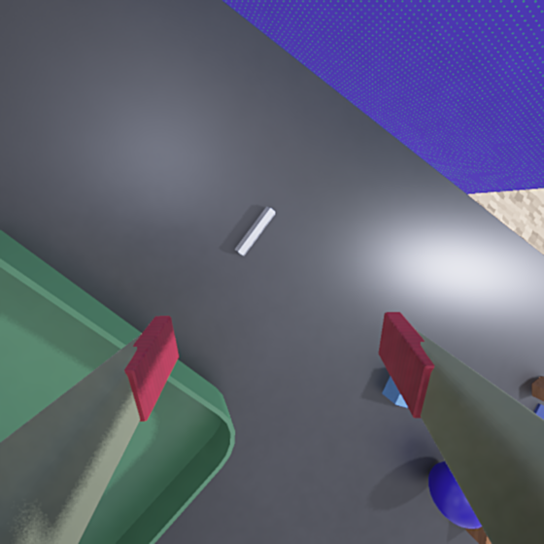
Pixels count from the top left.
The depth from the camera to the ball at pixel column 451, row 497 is 12.7 inches.
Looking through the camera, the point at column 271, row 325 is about 9.4 inches away.
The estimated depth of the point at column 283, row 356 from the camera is 9.8 inches.
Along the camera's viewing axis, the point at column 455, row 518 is 12.6 inches out.
